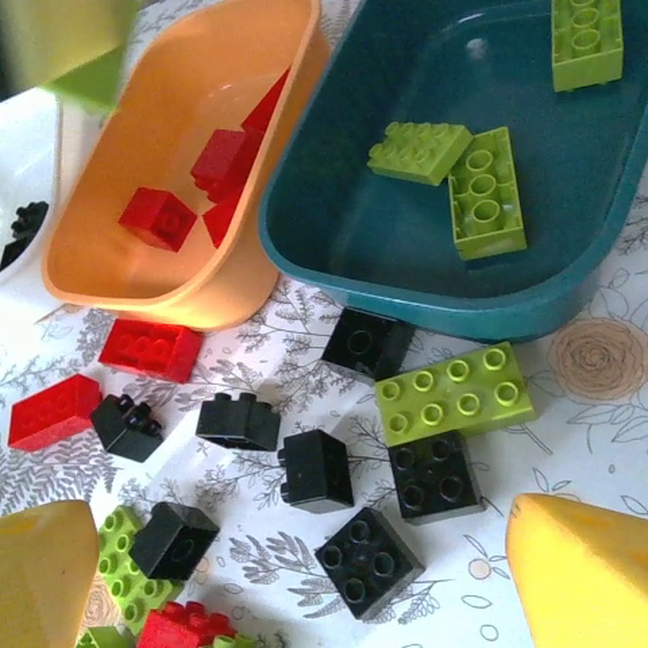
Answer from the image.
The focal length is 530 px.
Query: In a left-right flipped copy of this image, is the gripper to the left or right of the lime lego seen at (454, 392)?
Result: Right.
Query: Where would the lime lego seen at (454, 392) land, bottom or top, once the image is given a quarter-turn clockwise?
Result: Bottom.
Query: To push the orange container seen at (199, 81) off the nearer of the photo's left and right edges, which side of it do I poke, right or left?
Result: Right.
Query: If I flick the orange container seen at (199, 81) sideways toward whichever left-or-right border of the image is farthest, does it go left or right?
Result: Right.
